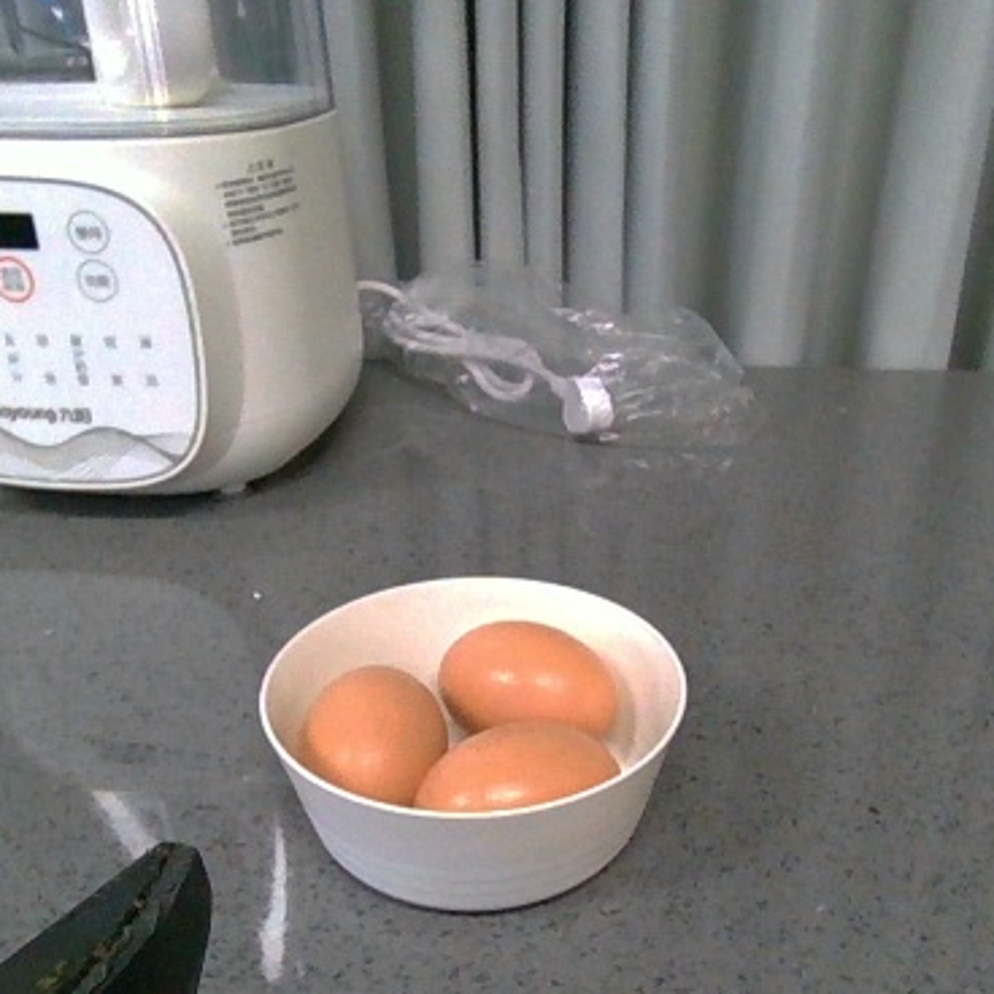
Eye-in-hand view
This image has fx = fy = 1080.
How far does the hand need to go straight ahead to be even with the white bowl located at <430, 860>?

Around 129 mm

How far do I need to slide sideways to line up with the white bowl located at <430, 860>?

35 mm to the left

